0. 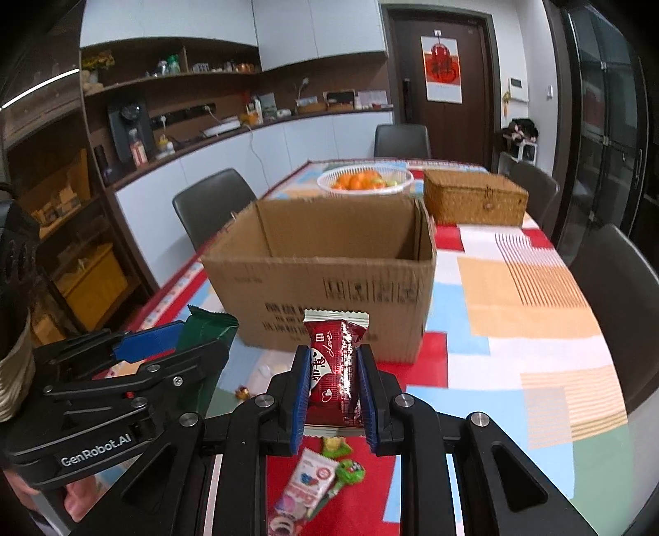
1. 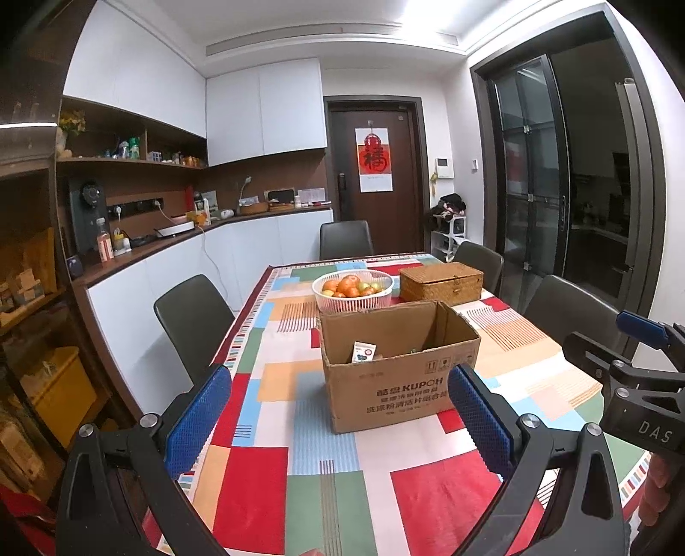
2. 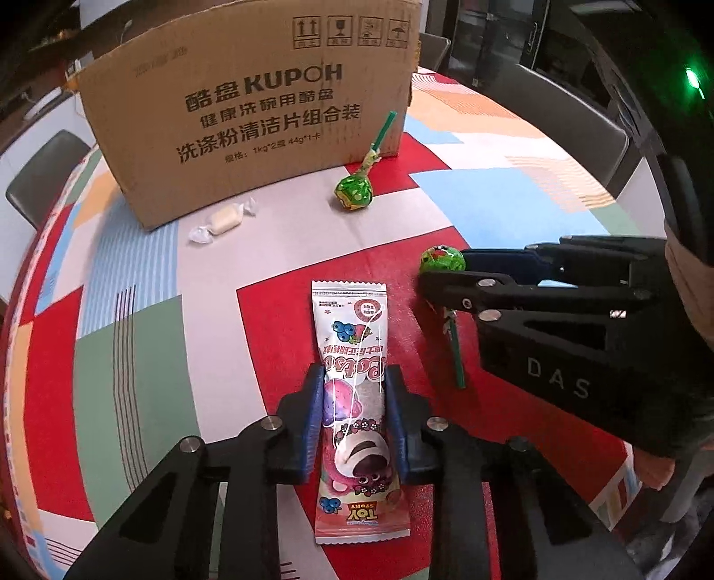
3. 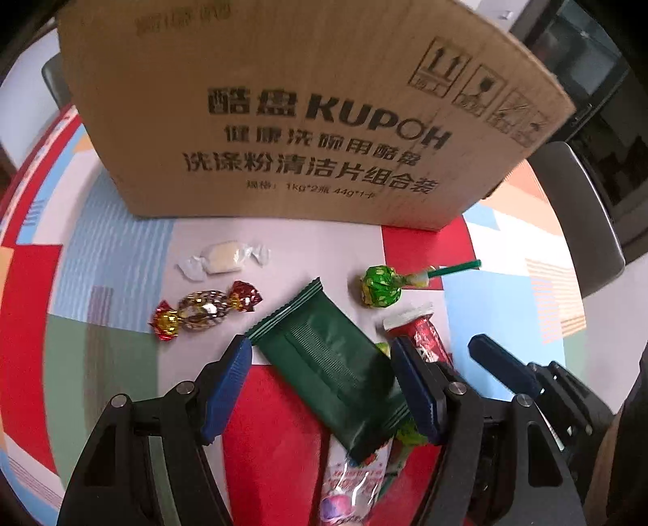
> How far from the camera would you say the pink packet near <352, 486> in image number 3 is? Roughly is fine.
About 10 cm.
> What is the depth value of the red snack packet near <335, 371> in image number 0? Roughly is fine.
About 10 cm.
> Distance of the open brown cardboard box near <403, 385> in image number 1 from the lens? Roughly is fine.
About 35 cm.
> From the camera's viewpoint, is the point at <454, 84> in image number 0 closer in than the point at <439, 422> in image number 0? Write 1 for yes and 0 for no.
0
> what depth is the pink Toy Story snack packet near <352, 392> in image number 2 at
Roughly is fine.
About 12 cm.
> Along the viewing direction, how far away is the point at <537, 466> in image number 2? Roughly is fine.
About 5 cm.
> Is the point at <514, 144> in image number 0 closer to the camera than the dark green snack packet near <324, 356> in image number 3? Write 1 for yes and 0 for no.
0
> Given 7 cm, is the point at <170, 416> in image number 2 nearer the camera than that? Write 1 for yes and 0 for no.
0
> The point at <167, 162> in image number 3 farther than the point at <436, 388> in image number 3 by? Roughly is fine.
About 2 cm.
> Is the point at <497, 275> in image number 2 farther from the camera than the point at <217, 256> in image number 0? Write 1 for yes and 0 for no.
0
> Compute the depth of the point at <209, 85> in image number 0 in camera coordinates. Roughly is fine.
About 135 cm.
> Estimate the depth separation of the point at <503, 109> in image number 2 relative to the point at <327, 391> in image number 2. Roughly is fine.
About 26 cm.
